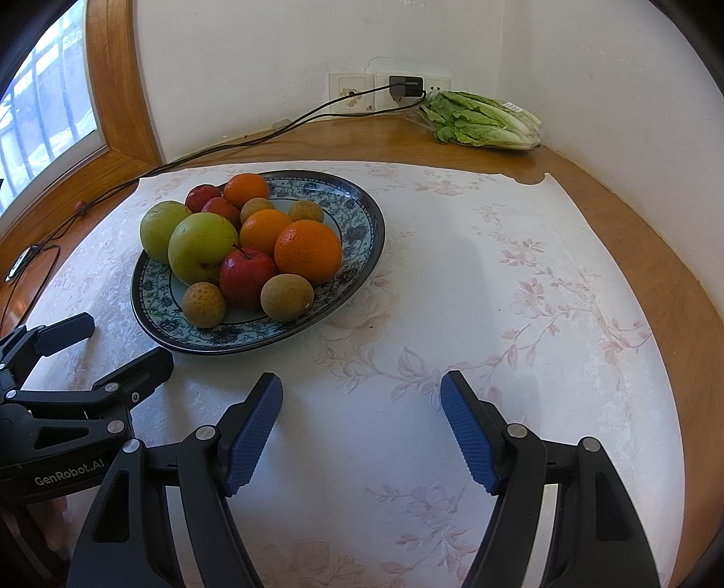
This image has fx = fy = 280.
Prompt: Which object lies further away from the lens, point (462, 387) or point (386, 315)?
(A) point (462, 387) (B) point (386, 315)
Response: (B) point (386, 315)

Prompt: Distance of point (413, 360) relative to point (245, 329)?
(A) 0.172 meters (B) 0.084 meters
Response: (B) 0.084 meters

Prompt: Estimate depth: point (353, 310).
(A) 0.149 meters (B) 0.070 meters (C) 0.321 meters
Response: (A) 0.149 meters

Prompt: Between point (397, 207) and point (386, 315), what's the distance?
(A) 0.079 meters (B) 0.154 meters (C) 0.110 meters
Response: (C) 0.110 meters

